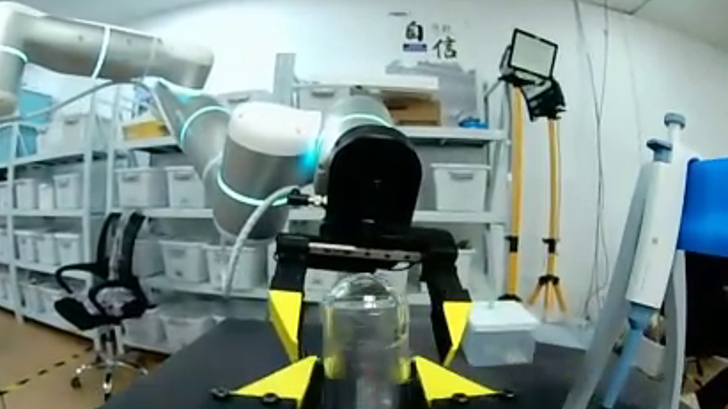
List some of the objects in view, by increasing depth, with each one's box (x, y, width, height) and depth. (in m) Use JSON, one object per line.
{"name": "white storage bin", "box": [464, 301, 74, 66], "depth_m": 0.489}
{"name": "black office chair", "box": [55, 212, 96, 190], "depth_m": 1.600}
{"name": "white storage bin", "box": [432, 163, 57, 49], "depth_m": 1.799}
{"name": "white storage bin", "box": [205, 246, 61, 46], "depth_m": 1.873}
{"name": "white storage bin", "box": [115, 166, 53, 43], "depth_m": 1.879}
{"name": "white storage bin", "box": [156, 313, 60, 41], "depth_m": 1.883}
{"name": "white storage bin", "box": [159, 239, 48, 44], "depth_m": 1.895}
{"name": "white storage bin", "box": [165, 166, 40, 43], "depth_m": 1.903}
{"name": "white storage bin", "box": [131, 237, 32, 41], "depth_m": 1.955}
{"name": "white storage bin", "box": [124, 312, 41, 33], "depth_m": 1.973}
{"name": "white storage bin", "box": [53, 232, 36, 34], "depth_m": 1.992}
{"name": "cardboard box", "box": [383, 92, 60, 34], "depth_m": 2.041}

